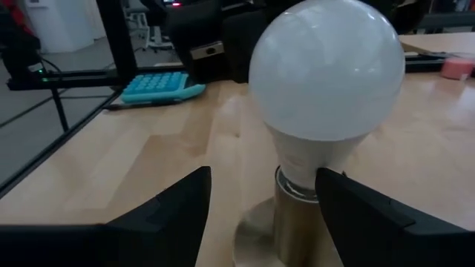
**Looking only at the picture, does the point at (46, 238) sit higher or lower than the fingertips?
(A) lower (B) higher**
(A) lower

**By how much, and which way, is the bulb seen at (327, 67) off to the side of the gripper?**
right 1.9 centimeters

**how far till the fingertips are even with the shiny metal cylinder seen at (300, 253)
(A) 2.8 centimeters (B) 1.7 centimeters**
(A) 2.8 centimeters

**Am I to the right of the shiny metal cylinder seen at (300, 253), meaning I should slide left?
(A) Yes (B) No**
(B) No

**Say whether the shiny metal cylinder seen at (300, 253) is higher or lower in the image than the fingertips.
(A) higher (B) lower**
(B) lower

